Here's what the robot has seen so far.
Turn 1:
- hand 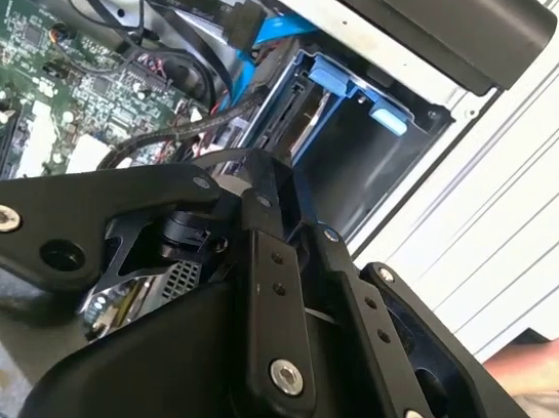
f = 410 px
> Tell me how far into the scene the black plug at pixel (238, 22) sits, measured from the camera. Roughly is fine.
116mm
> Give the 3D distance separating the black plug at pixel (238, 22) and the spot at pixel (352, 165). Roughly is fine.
145mm
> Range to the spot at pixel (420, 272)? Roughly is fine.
400mm
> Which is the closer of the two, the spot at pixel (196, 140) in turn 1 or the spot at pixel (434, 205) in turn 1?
the spot at pixel (196, 140) in turn 1
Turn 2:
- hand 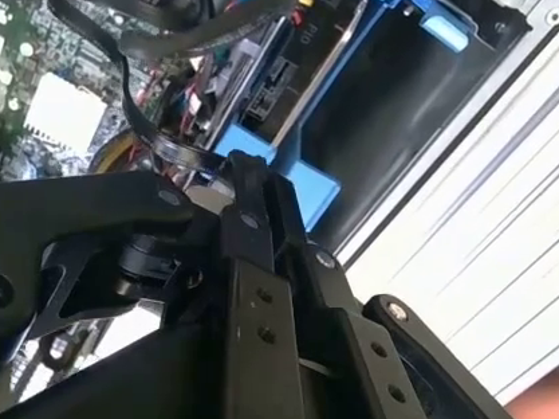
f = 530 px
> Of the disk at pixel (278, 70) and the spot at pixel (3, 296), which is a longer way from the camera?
the disk at pixel (278, 70)
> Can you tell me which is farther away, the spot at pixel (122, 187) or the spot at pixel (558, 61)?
the spot at pixel (558, 61)
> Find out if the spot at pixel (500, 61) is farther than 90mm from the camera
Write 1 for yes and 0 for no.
1
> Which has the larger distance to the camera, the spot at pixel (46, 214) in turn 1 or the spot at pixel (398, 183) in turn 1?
the spot at pixel (398, 183) in turn 1
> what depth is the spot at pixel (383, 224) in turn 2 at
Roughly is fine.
212mm
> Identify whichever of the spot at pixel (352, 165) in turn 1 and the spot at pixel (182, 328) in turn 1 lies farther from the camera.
the spot at pixel (352, 165) in turn 1
